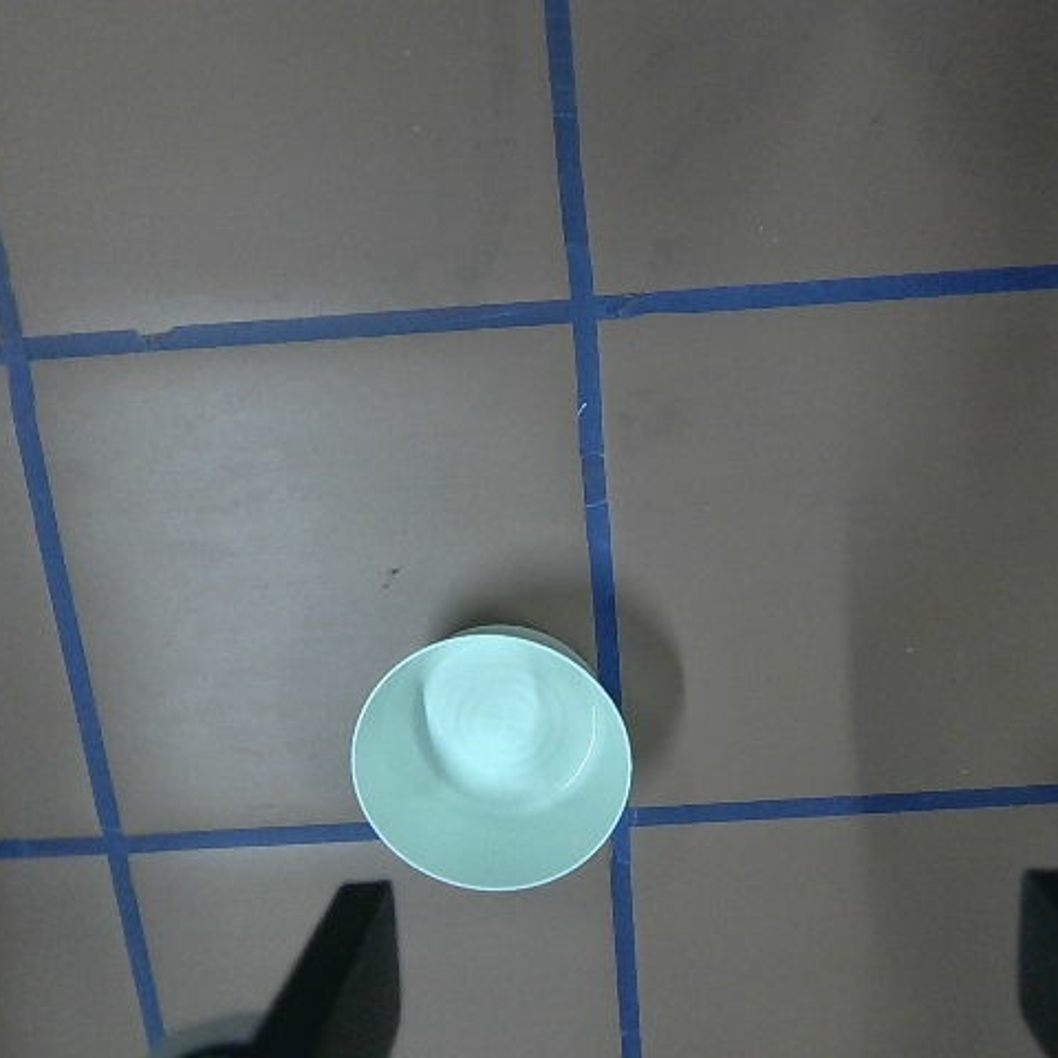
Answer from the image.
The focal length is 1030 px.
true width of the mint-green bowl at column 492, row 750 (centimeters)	12
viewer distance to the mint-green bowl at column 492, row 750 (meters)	0.48
